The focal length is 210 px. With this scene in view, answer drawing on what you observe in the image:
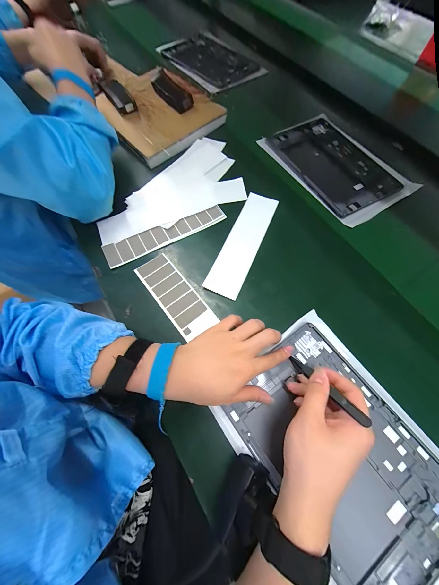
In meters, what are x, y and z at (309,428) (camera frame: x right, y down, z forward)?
(0.084, 0.126, 0.196)

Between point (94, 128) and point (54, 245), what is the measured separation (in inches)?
11.34

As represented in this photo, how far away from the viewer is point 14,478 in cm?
15.0

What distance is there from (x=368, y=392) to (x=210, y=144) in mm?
530

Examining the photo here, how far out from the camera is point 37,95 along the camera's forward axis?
606 millimetres

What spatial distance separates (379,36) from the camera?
754mm

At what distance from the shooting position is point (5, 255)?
473 mm

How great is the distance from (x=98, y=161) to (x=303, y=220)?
1.142 feet

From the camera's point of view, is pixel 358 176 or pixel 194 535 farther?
pixel 358 176

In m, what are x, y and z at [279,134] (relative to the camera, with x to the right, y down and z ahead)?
(0.136, -0.359, 0.479)

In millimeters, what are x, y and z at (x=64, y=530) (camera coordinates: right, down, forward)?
(-122, 188, 166)

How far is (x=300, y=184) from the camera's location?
409 millimetres

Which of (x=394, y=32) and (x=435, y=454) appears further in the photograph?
(x=394, y=32)

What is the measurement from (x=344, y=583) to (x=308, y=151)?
64.6 cm

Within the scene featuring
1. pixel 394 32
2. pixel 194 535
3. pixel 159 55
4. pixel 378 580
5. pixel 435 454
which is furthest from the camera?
pixel 394 32

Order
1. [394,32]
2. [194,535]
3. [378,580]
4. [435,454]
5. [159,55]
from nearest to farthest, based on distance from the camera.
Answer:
[378,580], [435,454], [194,535], [159,55], [394,32]

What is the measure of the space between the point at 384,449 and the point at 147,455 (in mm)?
304

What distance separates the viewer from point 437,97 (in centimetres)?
65.6

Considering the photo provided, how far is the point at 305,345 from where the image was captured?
0.296m

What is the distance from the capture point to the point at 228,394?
23.3 centimetres

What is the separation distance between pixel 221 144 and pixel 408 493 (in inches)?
24.34

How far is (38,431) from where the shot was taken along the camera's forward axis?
0.189m

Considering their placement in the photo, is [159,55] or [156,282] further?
[159,55]
